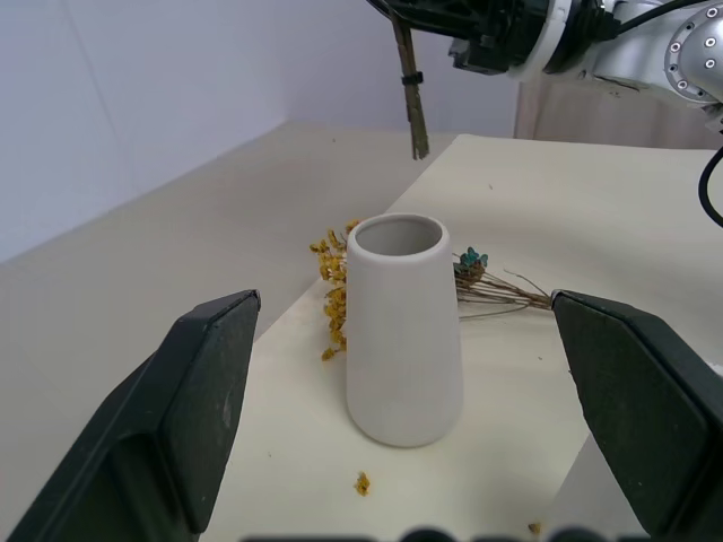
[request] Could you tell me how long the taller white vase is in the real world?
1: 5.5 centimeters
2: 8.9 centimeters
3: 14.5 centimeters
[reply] 3
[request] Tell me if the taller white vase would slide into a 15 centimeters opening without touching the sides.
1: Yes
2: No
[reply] 1
